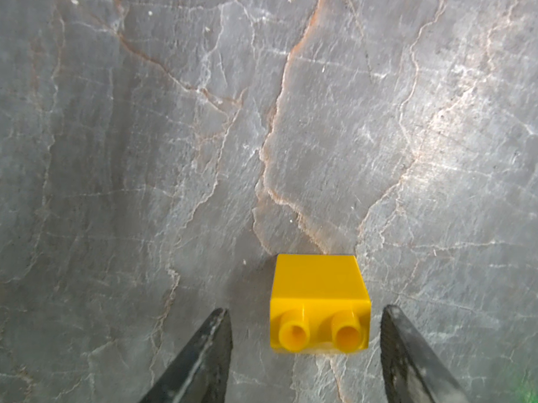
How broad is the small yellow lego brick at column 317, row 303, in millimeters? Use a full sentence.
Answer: To grasp the small yellow lego brick at column 317, row 303, the gripper must open about 31mm.
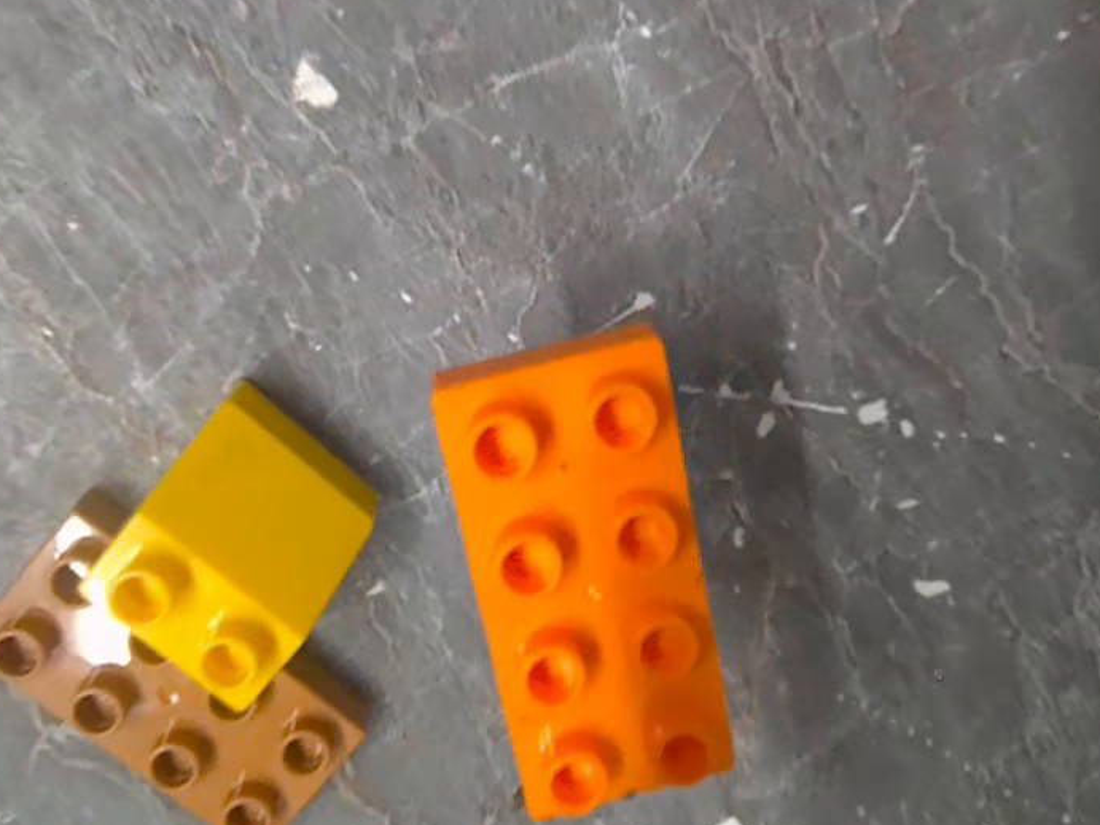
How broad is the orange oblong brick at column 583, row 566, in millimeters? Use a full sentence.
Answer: To grasp the orange oblong brick at column 583, row 566, the gripper must open about 31mm.
